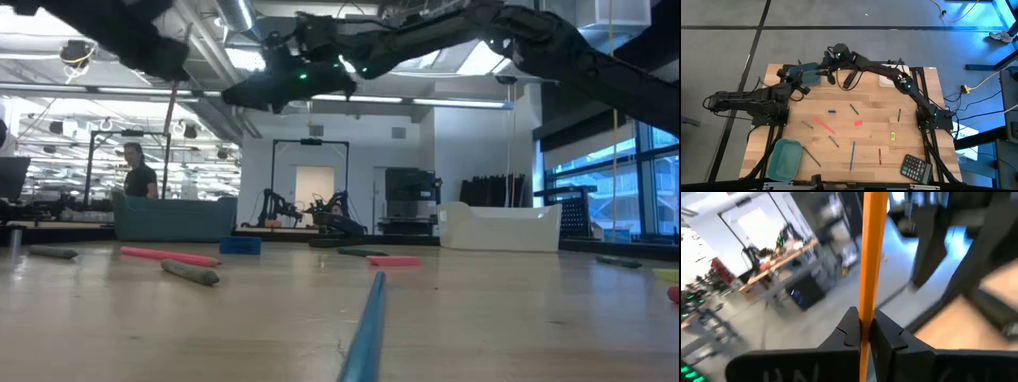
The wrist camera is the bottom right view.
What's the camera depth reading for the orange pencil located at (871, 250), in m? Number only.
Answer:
0.07
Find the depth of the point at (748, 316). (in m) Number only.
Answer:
3.88
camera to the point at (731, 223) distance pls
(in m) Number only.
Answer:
3.10
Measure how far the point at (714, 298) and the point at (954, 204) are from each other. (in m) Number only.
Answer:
4.25
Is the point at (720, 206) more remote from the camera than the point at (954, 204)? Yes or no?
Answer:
yes
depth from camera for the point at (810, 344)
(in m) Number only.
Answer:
2.05
